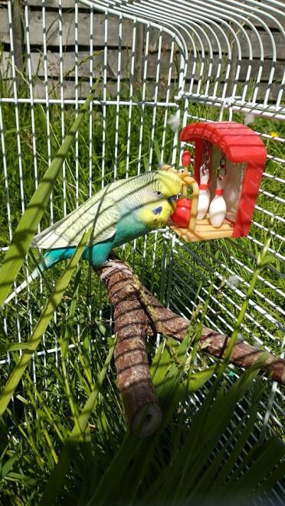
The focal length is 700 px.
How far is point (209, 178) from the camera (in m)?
0.565
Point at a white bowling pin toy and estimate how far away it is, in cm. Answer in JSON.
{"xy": [218, 200], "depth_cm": 53.3}
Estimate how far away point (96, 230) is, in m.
0.525
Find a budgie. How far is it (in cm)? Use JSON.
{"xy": [109, 220], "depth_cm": 52.7}
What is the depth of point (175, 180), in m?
0.522
